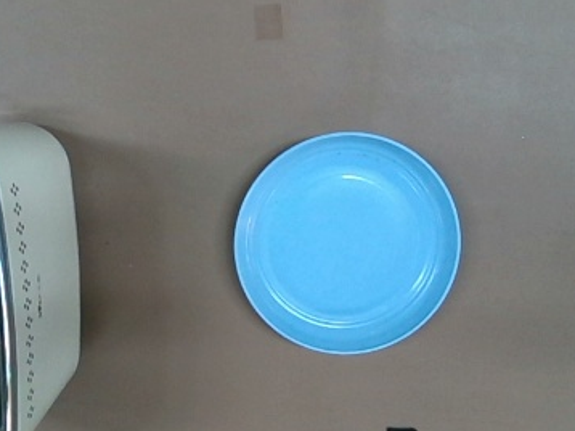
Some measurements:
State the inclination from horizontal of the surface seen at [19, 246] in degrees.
88
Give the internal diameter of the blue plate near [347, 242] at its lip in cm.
18.3
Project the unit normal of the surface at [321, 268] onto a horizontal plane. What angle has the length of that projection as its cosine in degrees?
89
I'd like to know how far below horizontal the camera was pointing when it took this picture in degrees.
80
